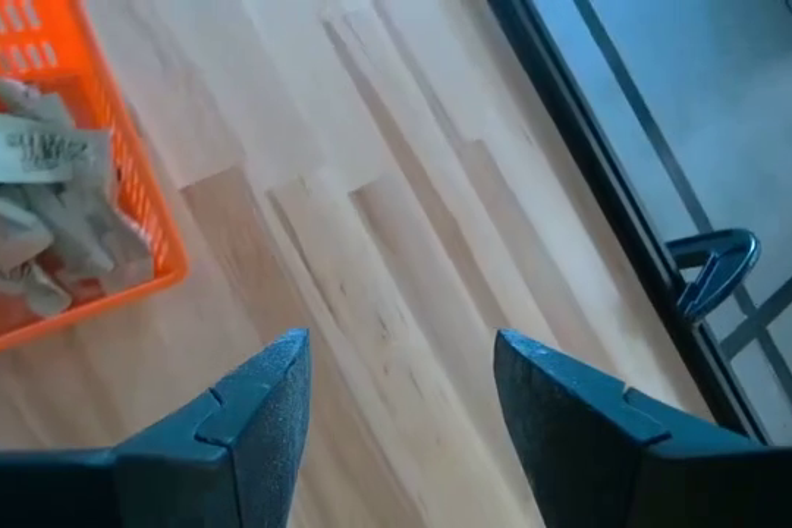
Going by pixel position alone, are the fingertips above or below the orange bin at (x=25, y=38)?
below

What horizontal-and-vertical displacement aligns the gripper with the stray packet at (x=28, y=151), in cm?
left: 16.5 cm / up: 2.9 cm

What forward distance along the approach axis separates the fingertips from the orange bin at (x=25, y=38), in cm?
about 15.9 cm

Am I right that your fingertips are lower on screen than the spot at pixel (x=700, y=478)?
no

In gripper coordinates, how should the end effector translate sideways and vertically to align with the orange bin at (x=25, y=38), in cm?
left: 17.6 cm / up: 7.9 cm

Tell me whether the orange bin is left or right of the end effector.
left

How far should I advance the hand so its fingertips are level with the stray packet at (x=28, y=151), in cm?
about 12.6 cm

